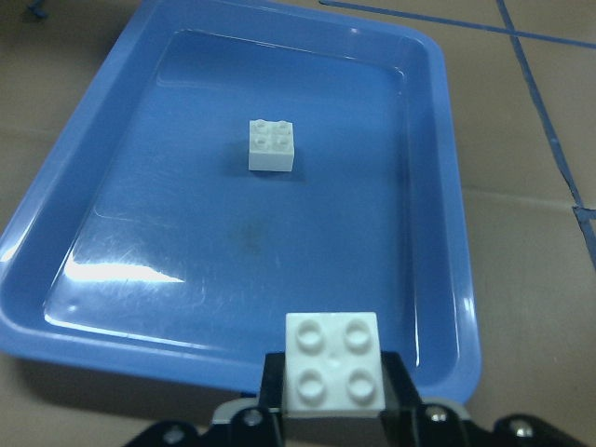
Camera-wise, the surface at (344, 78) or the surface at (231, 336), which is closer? the surface at (231, 336)
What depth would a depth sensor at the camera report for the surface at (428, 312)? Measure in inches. around 10.3 inches
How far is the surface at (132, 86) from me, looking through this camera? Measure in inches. around 13.2 inches
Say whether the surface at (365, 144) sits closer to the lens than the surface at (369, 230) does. no
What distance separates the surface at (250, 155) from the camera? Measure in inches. around 12.0 inches
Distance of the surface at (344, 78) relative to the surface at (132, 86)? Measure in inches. around 7.1 inches
